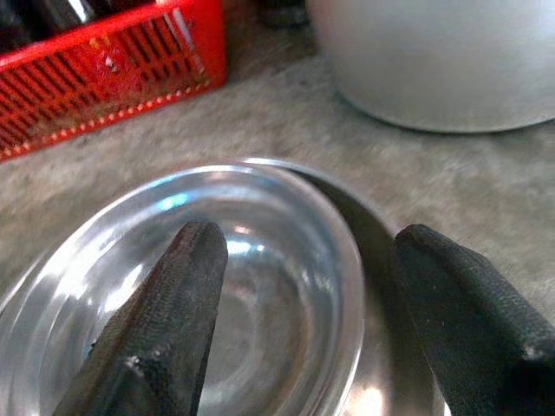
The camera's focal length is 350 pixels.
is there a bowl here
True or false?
True
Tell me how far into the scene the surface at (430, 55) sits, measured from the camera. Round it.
17 cm
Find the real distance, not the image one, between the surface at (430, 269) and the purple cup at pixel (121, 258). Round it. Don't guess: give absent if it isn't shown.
absent
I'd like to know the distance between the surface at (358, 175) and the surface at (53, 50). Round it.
24 cm
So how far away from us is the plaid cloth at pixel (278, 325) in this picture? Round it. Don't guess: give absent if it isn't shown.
absent
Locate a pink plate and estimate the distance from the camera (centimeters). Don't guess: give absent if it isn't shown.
absent
